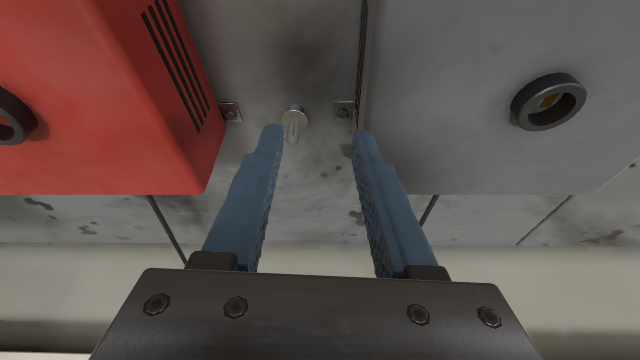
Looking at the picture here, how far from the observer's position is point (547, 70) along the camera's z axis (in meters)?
0.178

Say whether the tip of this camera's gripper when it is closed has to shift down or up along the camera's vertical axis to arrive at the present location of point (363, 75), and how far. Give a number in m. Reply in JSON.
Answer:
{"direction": "up", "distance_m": 0.060}

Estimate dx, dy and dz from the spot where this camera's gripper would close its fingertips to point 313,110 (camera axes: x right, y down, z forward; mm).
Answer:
(-7, -61, 174)

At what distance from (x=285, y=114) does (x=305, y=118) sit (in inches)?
0.92

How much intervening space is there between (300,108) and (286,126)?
0.027m

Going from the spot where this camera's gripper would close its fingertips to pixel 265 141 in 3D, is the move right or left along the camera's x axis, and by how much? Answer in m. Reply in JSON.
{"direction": "left", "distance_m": 0.026}

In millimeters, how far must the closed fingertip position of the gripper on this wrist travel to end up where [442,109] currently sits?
102

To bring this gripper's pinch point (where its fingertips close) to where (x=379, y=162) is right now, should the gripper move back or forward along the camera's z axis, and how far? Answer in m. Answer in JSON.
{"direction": "back", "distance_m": 0.036}

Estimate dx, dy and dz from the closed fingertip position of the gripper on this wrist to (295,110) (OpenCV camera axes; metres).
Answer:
(-0.027, -0.056, 0.151)

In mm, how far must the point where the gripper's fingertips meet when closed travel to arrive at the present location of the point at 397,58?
73

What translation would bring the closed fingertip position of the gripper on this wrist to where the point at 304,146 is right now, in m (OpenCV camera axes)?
(-0.020, -0.023, 0.221)

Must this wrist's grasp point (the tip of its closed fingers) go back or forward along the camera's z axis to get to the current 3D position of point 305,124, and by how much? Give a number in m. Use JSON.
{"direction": "forward", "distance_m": 0.166}

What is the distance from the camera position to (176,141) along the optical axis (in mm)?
243

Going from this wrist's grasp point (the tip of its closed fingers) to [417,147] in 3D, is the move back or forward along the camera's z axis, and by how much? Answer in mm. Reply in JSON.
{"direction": "forward", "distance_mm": 67}

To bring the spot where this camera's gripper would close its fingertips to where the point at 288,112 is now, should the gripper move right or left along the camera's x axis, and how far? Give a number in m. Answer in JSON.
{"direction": "left", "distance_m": 0.035}

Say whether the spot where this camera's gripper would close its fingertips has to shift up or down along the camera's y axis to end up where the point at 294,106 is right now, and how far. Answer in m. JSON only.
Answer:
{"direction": "up", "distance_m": 0.063}

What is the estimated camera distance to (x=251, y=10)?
10.08 inches

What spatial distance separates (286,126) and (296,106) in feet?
0.087

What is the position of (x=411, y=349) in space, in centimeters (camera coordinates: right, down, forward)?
(1.7, 3.1, 5.1)

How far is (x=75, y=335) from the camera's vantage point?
527 millimetres
